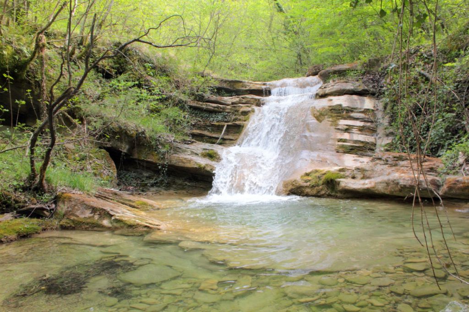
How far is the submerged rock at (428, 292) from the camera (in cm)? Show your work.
Opposite edges: (409, 292), (447, 289)
True span ≈ 31.8 cm
Apparent span = √((447 − 409)² + (292 − 289)²) = 38 px
Focal length ≈ 280 px
Depth = focal length × true span / apparent span = 280 × 31.8 / 38 = 234.3 cm
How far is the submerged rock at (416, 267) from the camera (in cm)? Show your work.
Opposite edges: (403, 267), (429, 266)
True span ≈ 26.2 cm
Apparent span = √((429 − 403)² + (267 − 266)²) = 26 px
Depth = focal length × true span / apparent span = 280 × 26.2 / 26 = 282.2 cm
